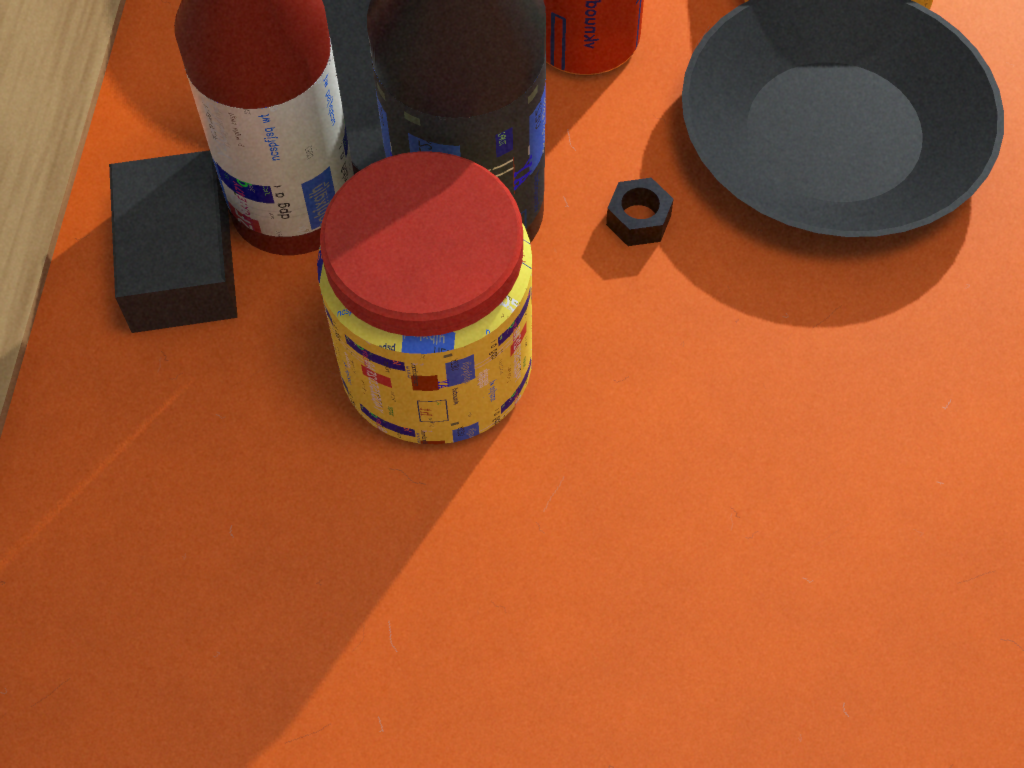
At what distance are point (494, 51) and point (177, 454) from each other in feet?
0.698

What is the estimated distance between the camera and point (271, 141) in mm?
598

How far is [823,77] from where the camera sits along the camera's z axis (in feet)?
2.324

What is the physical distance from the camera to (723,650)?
22.90 inches

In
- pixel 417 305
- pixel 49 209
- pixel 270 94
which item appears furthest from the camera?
pixel 49 209

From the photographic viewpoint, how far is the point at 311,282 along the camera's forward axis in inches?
26.10

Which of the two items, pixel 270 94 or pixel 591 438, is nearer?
pixel 270 94

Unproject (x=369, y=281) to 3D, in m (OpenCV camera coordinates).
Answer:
(-0.051, -0.037, 0.543)

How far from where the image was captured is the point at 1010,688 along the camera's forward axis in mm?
573

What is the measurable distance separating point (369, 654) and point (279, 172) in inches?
7.77

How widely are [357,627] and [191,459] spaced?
102 mm

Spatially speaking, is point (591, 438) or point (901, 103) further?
point (901, 103)

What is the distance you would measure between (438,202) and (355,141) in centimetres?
14.4

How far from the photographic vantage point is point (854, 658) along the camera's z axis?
0.580m

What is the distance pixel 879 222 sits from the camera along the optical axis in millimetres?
652

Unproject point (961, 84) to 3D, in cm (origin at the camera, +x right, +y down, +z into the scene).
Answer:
(20.5, -13.7, 69.0)

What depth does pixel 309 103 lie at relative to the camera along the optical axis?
1.937 ft
